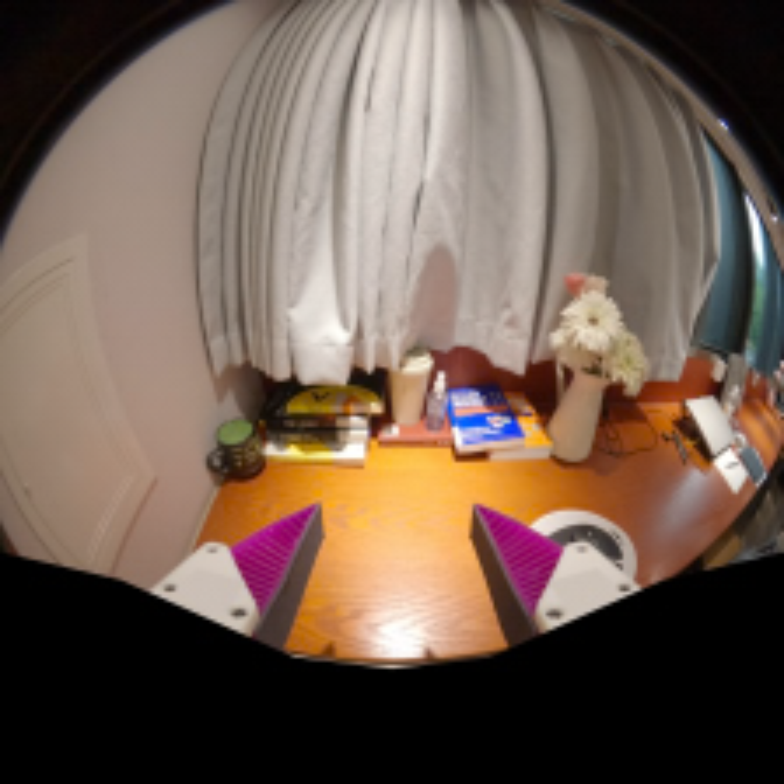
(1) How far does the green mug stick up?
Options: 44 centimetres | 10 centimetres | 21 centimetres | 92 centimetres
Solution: 10 centimetres
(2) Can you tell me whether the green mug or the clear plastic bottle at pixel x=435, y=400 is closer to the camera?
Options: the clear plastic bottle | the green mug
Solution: the green mug
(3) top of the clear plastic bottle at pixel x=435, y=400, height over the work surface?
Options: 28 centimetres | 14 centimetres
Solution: 14 centimetres
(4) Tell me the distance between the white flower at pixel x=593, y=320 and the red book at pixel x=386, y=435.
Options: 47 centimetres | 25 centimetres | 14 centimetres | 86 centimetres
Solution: 47 centimetres
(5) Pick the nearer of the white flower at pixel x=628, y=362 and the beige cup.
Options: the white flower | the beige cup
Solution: the white flower
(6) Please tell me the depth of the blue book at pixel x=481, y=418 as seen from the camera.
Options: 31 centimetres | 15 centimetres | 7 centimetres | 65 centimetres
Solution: 65 centimetres
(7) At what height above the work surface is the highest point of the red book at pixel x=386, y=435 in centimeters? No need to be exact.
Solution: 3 centimetres
